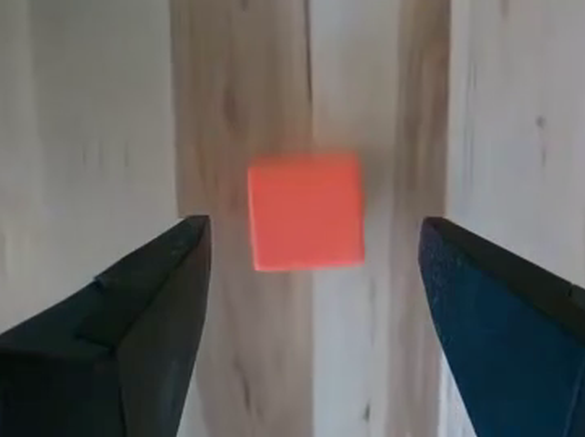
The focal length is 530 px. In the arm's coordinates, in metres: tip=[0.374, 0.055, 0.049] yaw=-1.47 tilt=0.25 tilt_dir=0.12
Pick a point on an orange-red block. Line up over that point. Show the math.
Orange-red block: at (303, 186)
Going straight down, the gripper lands at: (315, 209)
Offset right in the picture ≈ -0.003 m
Offset up in the picture ≈ 0.006 m
Picture right, in the arm's axes = (cos(yaw), sin(yaw)) = (cos(-1.47), sin(-1.47)) = (0.101, -0.995)
Picture up, in the arm's axes = (-sin(yaw), cos(yaw)) = (0.995, 0.101)
Move = offset right × picture right + offset up × picture up = -0.003 × (0.101, -0.995) + 0.006 × (0.995, 0.101) = (0.006, 0.004) m
Goal = tip + move = (0.374, 0.055) + (0.006, 0.004) = (0.380, 0.059) m
Length of the move = √(0.006² + 0.004²) = 0.007 m
Already lined up (within 0.02 m)? 0.007 < 0.02, so yes
